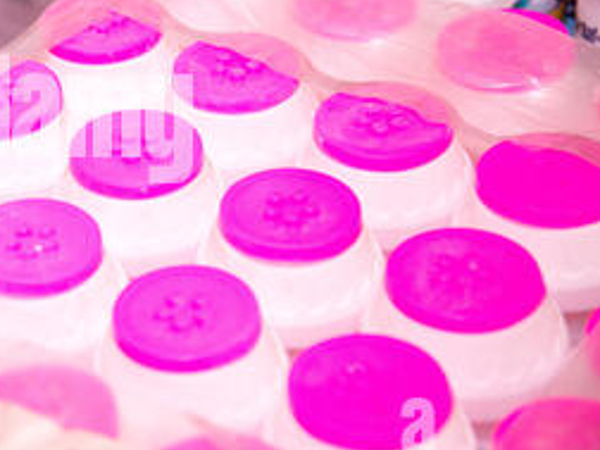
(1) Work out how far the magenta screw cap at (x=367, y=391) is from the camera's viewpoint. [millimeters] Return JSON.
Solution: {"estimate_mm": 493}
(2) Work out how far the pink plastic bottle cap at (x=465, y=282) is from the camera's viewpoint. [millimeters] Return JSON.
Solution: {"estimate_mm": 518}
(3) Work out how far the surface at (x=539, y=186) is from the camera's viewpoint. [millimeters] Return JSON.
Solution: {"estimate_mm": 546}
